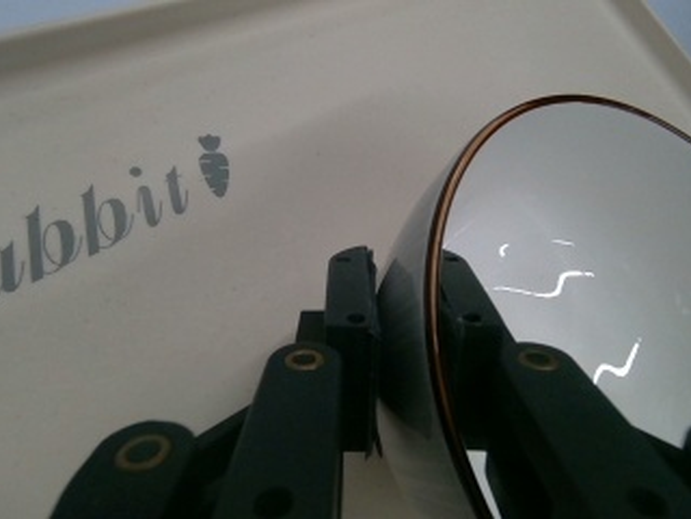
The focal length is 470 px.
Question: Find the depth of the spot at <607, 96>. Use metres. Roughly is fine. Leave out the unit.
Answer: 0.23

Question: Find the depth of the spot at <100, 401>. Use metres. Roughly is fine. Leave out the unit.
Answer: 0.11

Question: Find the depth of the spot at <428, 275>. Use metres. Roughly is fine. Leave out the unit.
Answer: 0.07

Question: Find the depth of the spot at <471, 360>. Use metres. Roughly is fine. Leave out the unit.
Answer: 0.07

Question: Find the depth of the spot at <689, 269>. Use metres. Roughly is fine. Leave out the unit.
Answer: 0.11

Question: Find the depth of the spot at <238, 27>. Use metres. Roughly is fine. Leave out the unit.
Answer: 0.15

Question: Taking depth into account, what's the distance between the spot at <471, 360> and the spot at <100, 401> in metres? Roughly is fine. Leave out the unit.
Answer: 0.08

